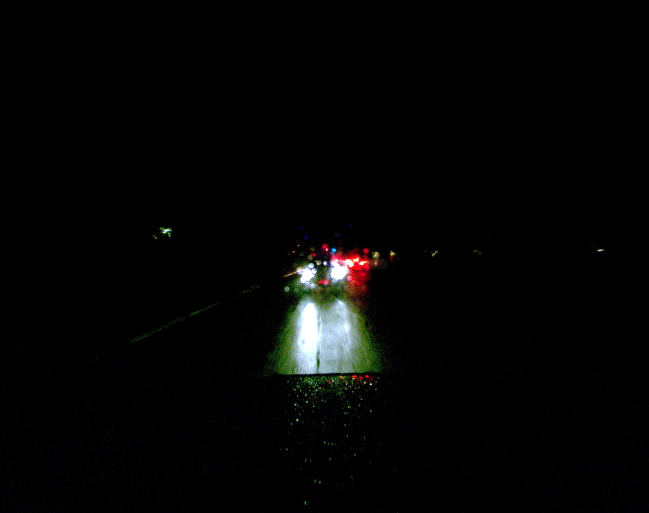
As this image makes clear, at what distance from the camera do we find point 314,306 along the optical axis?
316 inches

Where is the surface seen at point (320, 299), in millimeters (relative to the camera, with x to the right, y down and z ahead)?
(-206, 1692, 9500)

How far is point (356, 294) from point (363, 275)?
9763 mm

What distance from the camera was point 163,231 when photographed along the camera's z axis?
110 ft

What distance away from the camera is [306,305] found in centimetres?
828

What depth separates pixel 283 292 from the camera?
1185 centimetres

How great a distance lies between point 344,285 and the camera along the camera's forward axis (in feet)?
46.1

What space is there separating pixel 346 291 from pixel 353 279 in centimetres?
581

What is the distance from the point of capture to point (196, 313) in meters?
7.23

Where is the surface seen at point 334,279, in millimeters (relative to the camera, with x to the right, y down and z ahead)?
(419, 1026, 11578)

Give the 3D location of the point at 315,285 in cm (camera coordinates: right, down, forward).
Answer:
(-50, 124, 1063)

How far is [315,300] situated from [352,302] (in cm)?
159

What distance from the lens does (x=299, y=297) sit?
33.3 feet

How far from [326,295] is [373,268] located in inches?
859

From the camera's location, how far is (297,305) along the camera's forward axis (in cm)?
838

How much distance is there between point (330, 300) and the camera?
9.28 m
